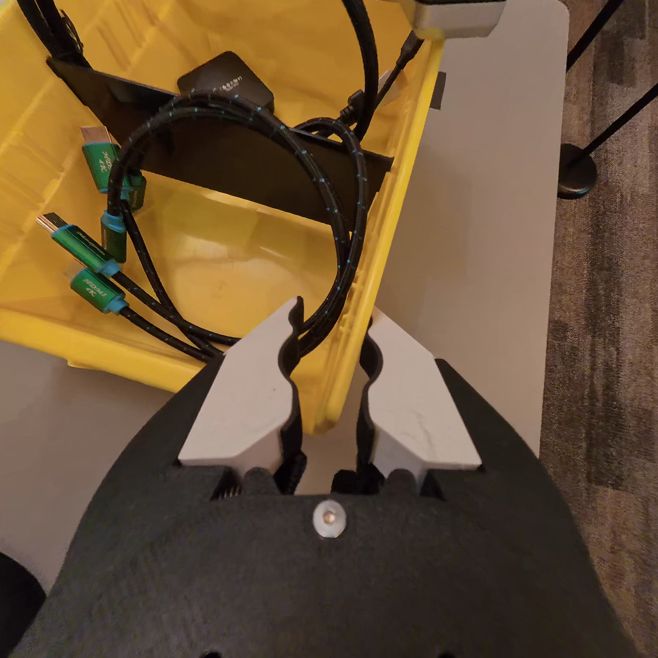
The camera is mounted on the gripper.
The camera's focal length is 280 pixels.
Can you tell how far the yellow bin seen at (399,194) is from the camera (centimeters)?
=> It's 12.0 cm away.
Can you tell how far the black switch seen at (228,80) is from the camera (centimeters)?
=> It's 23.4 cm away.
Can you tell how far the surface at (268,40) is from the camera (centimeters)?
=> It's 22.7 cm away.
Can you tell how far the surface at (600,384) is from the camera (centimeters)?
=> It's 92.2 cm away.
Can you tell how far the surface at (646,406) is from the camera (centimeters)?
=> It's 91.2 cm away.
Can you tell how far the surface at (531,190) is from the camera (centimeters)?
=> It's 24.6 cm away.
